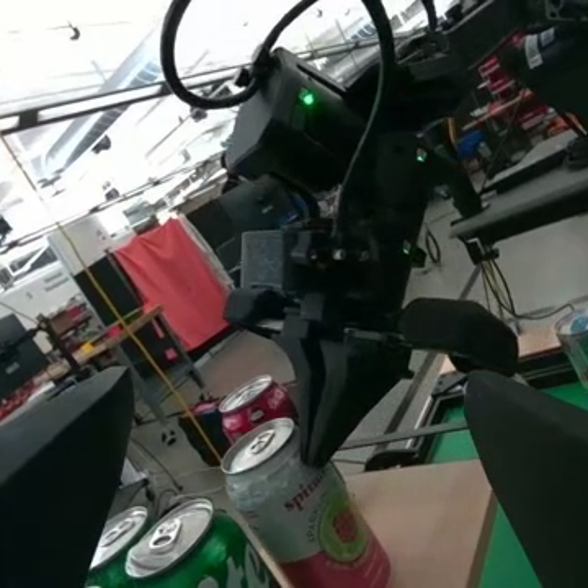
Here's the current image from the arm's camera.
When laying out callouts, which side of the green can at (195, 552), right or left, is farther from the gripper?

Left.

If a tag for the gripper must sit beside it facing away from the green can at (195, 552), should it go on the gripper's left or right side?

Right.

If the arm drove the camera straight at either of the green can at (195, 552) or the red cola can at (253, 405) at the same speed, which would leave less time to stop before impact?

The green can.

If a flash went off at the camera, which object would its light reach last, the red cola can at (253, 405) or the green can at (195, 552)?

The red cola can.

